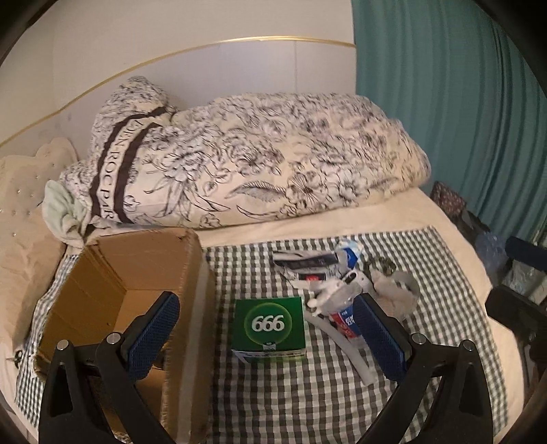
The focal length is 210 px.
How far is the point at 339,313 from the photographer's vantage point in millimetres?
256

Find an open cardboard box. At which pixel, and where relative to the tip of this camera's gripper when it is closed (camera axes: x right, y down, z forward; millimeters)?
(137, 266), offset (-229, 24, 194)

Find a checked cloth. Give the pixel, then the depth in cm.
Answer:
(260, 393), 23.0 cm

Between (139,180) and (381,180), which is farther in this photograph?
(381,180)

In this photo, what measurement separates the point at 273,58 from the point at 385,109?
0.722 metres

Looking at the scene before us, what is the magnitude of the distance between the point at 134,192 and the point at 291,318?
0.435m

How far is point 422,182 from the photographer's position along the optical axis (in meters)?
0.568

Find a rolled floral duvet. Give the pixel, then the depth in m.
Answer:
[256, 161], 0.466 m

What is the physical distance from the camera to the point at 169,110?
29.26 inches

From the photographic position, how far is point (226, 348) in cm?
29.1

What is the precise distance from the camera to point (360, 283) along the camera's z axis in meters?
0.319

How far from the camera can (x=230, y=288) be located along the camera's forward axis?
38.0 cm

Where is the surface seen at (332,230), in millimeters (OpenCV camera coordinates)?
(158, -8, 476)

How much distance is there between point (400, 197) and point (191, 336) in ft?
2.154

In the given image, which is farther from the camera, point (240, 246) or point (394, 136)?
point (394, 136)

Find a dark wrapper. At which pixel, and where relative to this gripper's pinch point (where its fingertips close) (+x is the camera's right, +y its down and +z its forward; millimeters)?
[308, 263], offset (68, 11, 196)

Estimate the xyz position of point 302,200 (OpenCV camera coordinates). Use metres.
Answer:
(0.085, -0.078, 0.477)

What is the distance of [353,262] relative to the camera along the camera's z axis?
14.73 inches

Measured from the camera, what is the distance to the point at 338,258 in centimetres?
30.2

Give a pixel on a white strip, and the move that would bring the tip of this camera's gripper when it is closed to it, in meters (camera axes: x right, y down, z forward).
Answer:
[342,345], offset (0.118, 0.135, 0.144)

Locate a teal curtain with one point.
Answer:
(462,102)

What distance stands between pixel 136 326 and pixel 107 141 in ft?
1.950

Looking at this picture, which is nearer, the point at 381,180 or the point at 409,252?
the point at 409,252
